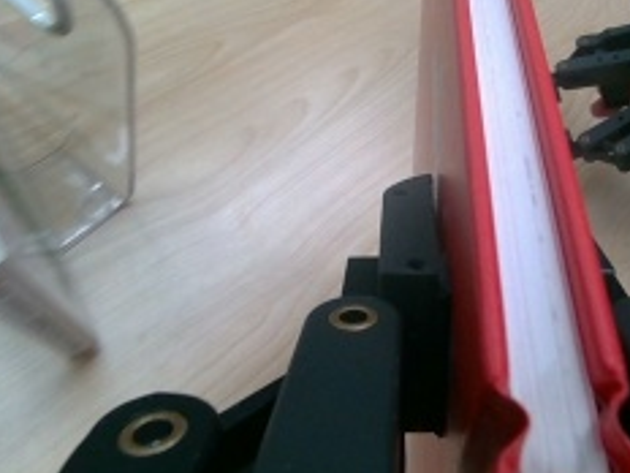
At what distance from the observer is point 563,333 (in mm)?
65

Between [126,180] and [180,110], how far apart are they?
64mm

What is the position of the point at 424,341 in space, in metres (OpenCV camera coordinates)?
(0.016, 0.015, 0.084)

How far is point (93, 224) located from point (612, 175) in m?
0.366

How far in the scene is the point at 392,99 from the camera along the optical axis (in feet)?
1.345

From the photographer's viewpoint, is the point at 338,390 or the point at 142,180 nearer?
the point at 338,390

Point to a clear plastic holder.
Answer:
(39, 96)

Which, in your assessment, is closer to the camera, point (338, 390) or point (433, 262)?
point (338, 390)

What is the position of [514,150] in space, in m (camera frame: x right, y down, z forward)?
(0.029, -0.012, 0.082)

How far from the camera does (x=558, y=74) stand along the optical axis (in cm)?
36.0

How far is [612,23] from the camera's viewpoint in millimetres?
510

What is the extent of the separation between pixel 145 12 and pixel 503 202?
0.364m

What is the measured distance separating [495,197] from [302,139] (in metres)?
0.309

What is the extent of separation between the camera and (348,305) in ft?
0.265

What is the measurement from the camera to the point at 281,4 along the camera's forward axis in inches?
16.44

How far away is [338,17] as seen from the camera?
16.78 inches

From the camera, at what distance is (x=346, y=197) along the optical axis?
1.215 feet

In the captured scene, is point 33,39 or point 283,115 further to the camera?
point 283,115
